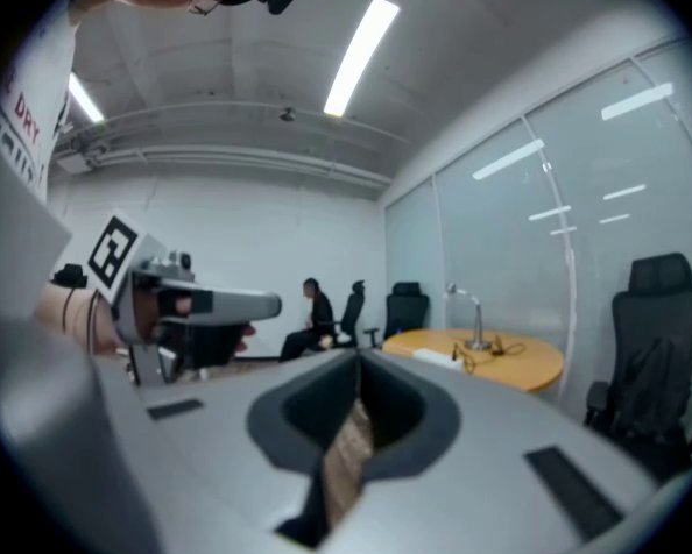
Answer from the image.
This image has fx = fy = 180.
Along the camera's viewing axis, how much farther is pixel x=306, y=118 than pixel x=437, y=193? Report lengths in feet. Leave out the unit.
1.2
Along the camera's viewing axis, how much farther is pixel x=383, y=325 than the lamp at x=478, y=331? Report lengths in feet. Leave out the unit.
6.6
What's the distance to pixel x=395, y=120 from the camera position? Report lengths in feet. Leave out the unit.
6.9
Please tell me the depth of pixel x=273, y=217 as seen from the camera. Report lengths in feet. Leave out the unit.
8.2
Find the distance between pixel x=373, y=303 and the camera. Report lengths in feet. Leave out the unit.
9.2
